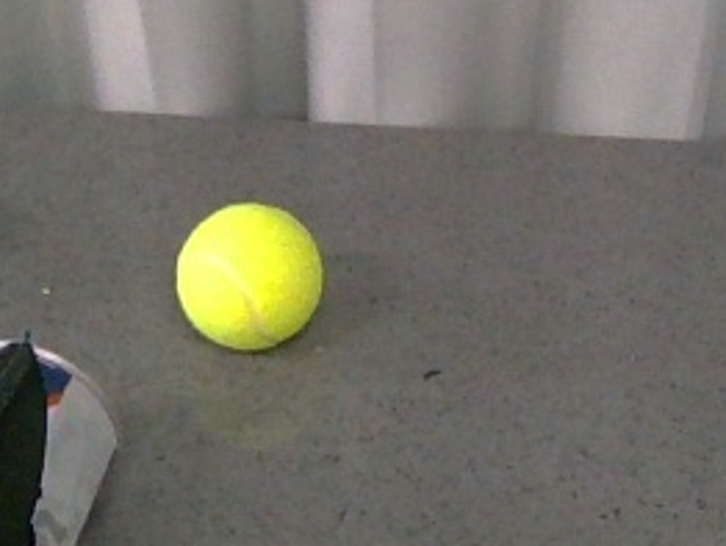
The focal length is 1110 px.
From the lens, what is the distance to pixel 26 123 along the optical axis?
72.3 cm

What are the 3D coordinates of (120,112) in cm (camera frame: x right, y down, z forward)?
(-16.2, -10.8, 73.8)

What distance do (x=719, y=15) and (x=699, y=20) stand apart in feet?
0.051

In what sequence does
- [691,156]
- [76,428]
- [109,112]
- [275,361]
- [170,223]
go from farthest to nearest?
[109,112], [691,156], [170,223], [275,361], [76,428]

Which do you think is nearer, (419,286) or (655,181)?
(419,286)

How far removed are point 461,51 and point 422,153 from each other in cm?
7.4

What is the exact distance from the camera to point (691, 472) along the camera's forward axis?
47.8 cm

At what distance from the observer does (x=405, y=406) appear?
512mm

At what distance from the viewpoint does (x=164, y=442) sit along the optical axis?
1.619 ft

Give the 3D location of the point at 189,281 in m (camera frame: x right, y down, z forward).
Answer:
(-0.080, 0.003, 0.518)

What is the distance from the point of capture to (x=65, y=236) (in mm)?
620

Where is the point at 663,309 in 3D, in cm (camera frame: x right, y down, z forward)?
(15.4, 1.8, 56.7)

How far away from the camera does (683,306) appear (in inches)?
22.42

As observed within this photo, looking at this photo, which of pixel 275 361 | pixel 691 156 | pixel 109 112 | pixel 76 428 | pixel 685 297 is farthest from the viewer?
pixel 109 112

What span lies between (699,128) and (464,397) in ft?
1.009

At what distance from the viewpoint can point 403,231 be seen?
2.053 ft

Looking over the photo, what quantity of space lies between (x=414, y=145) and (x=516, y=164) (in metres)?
0.067

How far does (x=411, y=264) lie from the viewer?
598 millimetres

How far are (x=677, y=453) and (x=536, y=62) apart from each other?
326 millimetres

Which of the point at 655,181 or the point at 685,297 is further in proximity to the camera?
the point at 655,181

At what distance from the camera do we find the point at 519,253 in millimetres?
608

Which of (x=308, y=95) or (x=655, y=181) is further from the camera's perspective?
(x=308, y=95)

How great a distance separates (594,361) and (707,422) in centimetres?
6.1
